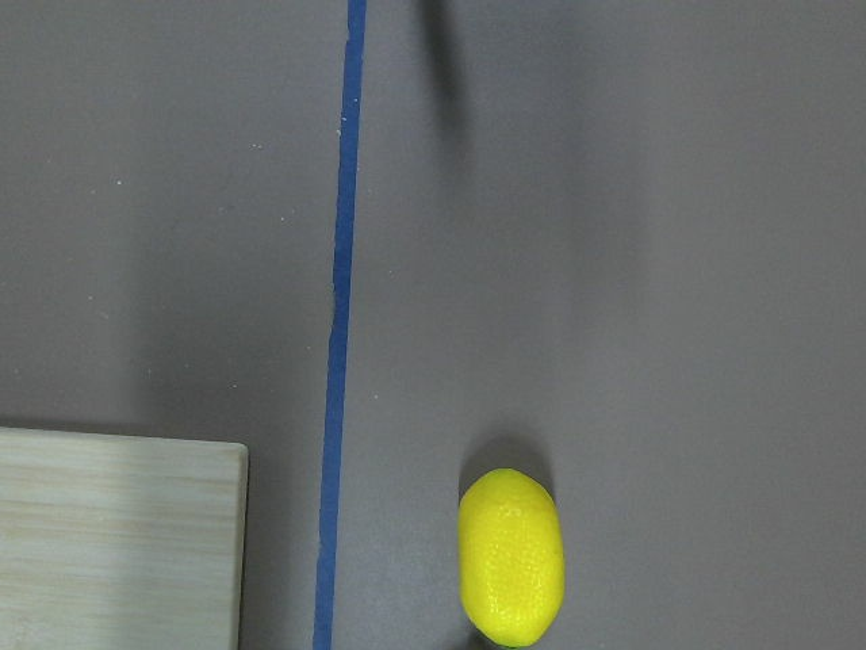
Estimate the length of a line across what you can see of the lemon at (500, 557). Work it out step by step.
True span ≈ 5.1 cm
Endpoints: (459, 559), (563, 556)
Apparent span = √((563 - 459)² + (559 - 556)²) = 104 px
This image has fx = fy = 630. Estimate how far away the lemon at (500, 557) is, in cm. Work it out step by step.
Distance = focal length · true span / apparent span = 630 · 5.1 / 104 = 30.9 cm
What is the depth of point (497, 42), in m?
0.347
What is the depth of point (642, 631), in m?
0.344
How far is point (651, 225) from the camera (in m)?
0.346
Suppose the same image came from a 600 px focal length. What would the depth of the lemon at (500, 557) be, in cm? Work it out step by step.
Distance = focal length · true span / apparent span = 600 · 5.1 / 104 = 29.4 cm
